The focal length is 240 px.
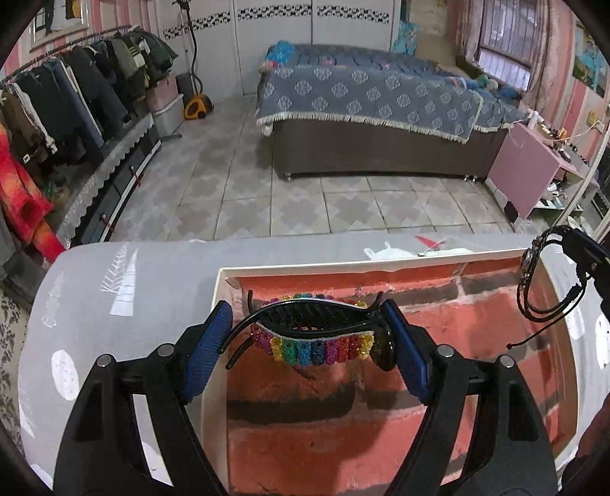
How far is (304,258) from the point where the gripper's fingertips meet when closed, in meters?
0.081

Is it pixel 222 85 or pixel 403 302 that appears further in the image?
pixel 222 85

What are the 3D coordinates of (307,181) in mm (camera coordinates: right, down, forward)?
(22, -397, 1473)

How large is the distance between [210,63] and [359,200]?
2.640 meters

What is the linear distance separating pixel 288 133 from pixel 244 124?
45.75 inches

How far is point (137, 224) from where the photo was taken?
1284 millimetres

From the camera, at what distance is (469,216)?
1303 mm

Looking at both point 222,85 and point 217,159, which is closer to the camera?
point 217,159

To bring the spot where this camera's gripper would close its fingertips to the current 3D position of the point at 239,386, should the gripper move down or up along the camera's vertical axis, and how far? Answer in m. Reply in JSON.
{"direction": "down", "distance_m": 0.069}

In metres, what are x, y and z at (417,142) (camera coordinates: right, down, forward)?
(0.699, -0.619, 1.244)

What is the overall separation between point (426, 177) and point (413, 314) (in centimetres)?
166.5

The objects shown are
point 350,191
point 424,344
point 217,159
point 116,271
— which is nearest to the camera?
point 424,344

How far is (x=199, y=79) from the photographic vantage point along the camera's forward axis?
2063 millimetres

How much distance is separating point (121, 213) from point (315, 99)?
60.38 inches

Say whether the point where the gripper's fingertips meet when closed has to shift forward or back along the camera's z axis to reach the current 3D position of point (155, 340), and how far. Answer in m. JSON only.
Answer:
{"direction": "forward", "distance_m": 0.027}

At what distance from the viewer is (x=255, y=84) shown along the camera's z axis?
2.519 m

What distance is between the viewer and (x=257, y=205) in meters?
1.339

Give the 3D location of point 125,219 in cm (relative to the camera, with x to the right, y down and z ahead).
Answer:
(-127.1, -16.7, 131.3)

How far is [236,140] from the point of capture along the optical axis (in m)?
1.861

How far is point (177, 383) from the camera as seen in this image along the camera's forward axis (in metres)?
0.056

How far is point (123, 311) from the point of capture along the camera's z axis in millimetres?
170

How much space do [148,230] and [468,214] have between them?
2.091 metres

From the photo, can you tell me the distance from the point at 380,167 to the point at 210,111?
2185 mm

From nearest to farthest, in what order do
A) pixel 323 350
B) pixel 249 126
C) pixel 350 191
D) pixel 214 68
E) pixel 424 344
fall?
1. pixel 424 344
2. pixel 323 350
3. pixel 350 191
4. pixel 249 126
5. pixel 214 68

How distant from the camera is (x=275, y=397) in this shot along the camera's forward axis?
0.140m

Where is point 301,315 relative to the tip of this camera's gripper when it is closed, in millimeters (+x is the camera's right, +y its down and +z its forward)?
(-1, -1, -24)

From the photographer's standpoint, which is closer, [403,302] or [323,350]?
[323,350]
